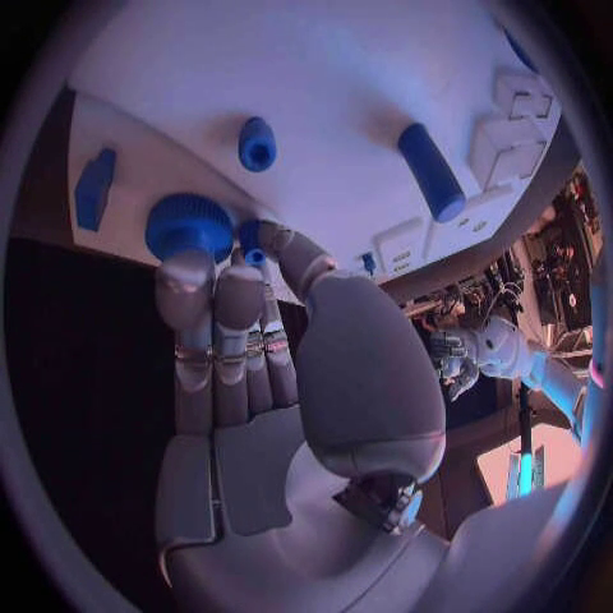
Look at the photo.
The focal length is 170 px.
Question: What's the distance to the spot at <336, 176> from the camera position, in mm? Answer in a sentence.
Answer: From the viewpoint of this photo, the spot at <336, 176> is 82mm away.

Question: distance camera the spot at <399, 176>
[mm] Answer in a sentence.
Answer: The distance between the camera and the spot at <399, 176> comes out to 84mm.

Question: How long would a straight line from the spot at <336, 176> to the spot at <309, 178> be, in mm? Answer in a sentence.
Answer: Going straight from the spot at <336, 176> to the spot at <309, 178> covers 15mm.

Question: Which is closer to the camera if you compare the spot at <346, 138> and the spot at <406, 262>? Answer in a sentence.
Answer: Out of the spot at <346, 138> and the spot at <406, 262>, closest to the camera is the spot at <346, 138>.

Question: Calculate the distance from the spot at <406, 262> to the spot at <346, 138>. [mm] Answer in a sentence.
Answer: The Euclidean distance from the spot at <406, 262> to the spot at <346, 138> measures 200mm.

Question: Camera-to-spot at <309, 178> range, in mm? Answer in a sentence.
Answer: The estimated depth of the spot at <309, 178> from the camera is 80mm.

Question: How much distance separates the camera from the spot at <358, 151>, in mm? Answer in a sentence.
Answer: Along the camera's viewing axis, the spot at <358, 151> is 68mm out.

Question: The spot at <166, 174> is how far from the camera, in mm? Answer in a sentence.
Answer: The distance between the camera and the spot at <166, 174> comes out to 60mm.

